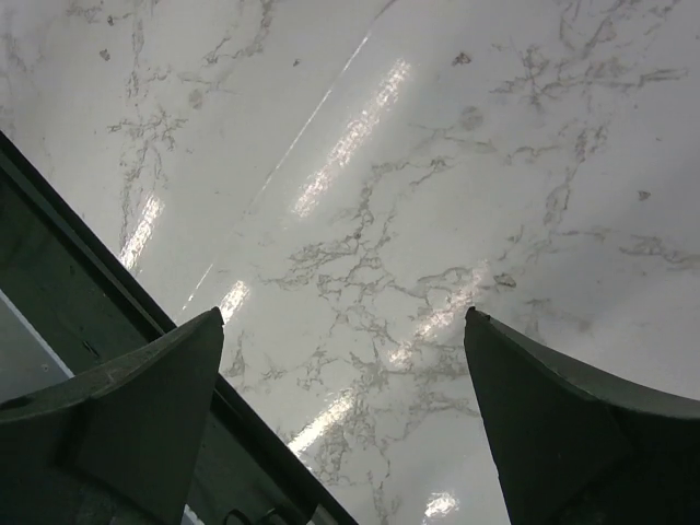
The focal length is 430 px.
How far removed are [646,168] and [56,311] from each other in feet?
1.658

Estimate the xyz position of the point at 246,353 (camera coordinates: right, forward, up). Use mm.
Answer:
(-83, 349, -74)

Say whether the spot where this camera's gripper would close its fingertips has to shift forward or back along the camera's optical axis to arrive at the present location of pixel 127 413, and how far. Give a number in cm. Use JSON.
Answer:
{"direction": "back", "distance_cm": 6.4}

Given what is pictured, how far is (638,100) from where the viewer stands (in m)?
0.207

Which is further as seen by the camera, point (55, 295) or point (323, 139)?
point (55, 295)

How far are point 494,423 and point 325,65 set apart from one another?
0.747ft

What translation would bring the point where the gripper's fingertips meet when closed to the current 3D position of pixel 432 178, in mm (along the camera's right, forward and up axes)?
(53, 107, 71)

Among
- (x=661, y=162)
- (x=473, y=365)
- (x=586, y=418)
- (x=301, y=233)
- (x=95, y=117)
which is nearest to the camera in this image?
(x=586, y=418)

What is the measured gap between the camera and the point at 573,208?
23.0 cm

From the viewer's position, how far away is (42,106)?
370 millimetres

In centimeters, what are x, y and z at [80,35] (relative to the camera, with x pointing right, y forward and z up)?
(-21.1, 33.4, 18.0)

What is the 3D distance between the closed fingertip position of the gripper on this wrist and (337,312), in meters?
0.157

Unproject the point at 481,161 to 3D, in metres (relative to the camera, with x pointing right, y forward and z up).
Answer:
(0.076, 0.243, 0.058)

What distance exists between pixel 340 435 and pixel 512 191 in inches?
8.68

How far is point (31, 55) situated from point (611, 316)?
1.580 feet

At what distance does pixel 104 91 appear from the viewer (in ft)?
1.110

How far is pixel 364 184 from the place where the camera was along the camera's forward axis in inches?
10.75

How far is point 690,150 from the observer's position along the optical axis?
0.204 metres

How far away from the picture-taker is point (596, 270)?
0.233 metres

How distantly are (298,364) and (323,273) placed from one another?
80 millimetres

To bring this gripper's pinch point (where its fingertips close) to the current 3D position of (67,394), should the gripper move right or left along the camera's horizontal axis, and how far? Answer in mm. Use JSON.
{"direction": "left", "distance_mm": 51}

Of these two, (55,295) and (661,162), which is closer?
(661,162)

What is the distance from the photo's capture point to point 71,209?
38.9 cm

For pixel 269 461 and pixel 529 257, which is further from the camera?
pixel 269 461

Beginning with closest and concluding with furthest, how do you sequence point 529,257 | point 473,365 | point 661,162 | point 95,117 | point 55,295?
point 473,365 → point 661,162 → point 529,257 → point 95,117 → point 55,295

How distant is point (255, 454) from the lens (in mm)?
374

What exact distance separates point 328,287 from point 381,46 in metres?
0.157
